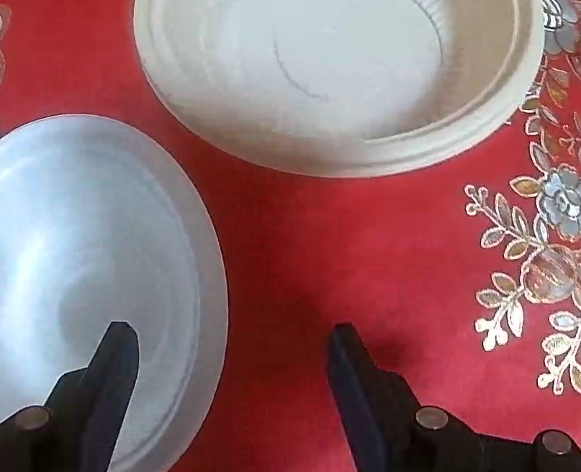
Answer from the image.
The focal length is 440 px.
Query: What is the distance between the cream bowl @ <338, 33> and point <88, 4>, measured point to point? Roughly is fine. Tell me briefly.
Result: Going straight from the cream bowl @ <338, 33> to point <88, 4> covers 6 in.
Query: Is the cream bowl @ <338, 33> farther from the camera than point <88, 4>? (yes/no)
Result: No
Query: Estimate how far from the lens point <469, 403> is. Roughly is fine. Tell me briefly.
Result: Relative to the camera, point <469, 403> sits at a depth of 6 in.
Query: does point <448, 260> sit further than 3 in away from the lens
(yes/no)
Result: Yes
